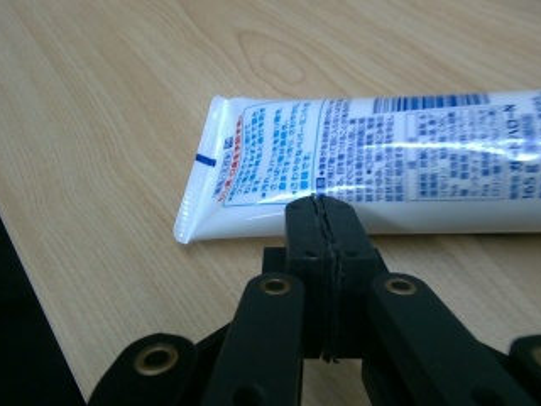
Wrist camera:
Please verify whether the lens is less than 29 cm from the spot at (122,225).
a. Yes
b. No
a.
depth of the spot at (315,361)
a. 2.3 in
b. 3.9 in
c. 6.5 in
b.
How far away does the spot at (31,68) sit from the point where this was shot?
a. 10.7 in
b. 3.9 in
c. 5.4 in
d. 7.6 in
d.
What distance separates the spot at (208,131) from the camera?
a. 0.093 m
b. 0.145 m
b.
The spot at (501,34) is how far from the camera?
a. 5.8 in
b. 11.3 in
a.
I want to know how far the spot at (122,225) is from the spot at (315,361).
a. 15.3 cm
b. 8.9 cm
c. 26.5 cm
b.
